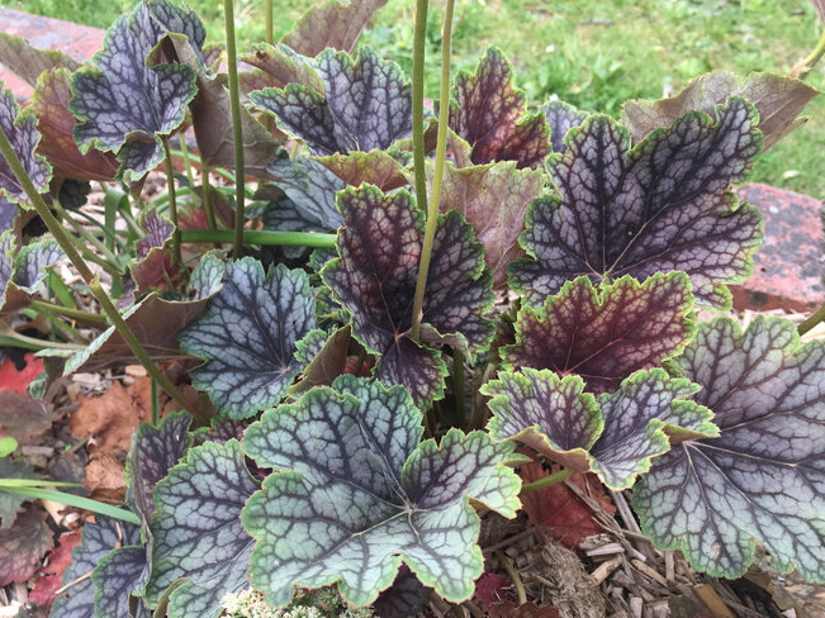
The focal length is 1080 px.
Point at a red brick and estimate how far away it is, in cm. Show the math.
Location: (785, 252)
Endpoints: (783, 308), (785, 190)
Apparent span = sqrt((785 - 783)**2 + (308 - 190)**2) = 118 px
Physical span ~ 8.3 cm
Distance = focal length * physical span / apparent span = 1080 * 8.3 / 118 = 76.0 cm
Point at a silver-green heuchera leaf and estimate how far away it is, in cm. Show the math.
Location: (369, 494)
Endpoints: (255, 494), (518, 502)
Apparent span = sqrt((518 - 255)**2 + (502 - 494)**2) = 263 px
Physical span ~ 11.4 cm
Distance = focal length * physical span / apparent span = 1080 * 11.4 / 263 = 46.8 cm
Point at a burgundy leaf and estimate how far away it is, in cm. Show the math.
Location: (646, 205)
Endpoints: (510, 269), (761, 150)
Apparent span = sqrt((761 - 510)**2 + (269 - 150)**2) = 278 px
Physical span ~ 13.6 cm
Distance = focal length * physical span / apparent span = 1080 * 13.6 / 278 = 52.8 cm
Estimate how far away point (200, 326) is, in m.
0.556
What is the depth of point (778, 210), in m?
0.790
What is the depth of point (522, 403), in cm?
47.4
